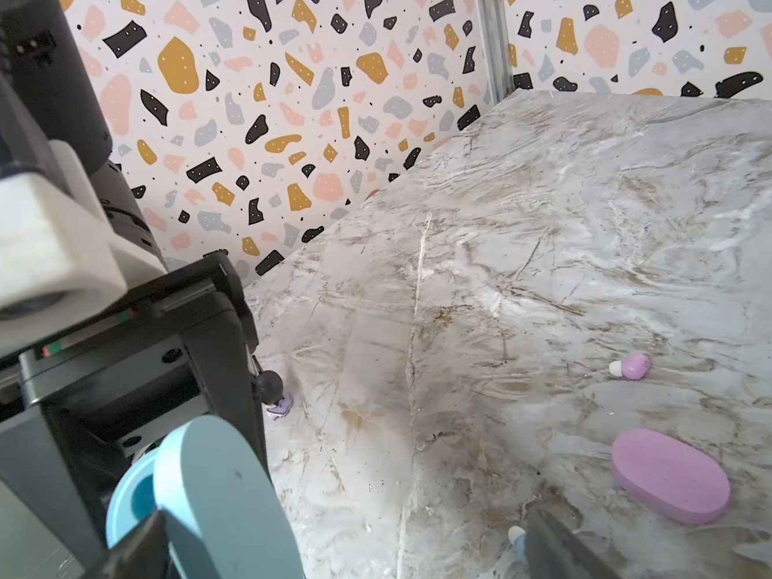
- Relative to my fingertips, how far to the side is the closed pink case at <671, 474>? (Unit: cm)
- 20.2 cm to the right
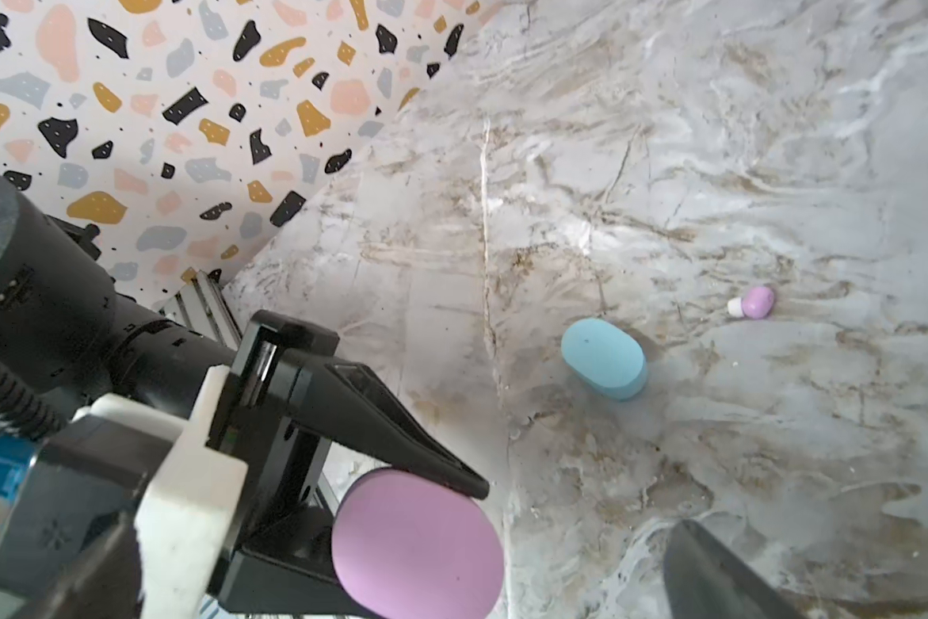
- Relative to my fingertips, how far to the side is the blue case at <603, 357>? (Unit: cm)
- 14.1 cm to the right
